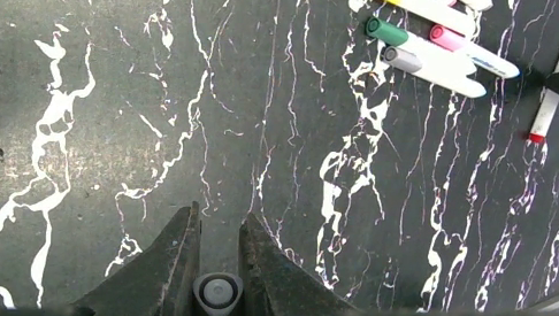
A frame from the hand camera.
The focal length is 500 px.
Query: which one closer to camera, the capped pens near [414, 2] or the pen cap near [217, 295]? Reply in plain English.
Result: Comparing how far the capped pens near [414, 2] and the pen cap near [217, 295] are from the camera, the nearer is the pen cap.
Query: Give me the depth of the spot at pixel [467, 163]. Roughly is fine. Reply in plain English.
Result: In camera coordinates, the spot at pixel [467, 163] has a depth of 46 centimeters.
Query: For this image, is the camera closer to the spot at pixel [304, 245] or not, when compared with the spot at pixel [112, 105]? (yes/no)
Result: No
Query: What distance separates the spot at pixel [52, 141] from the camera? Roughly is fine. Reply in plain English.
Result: The z-distance from the camera to the spot at pixel [52, 141] is 22 centimeters.
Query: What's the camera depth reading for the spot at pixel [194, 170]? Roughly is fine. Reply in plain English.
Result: From the lens, the spot at pixel [194, 170] is about 27 centimeters away.
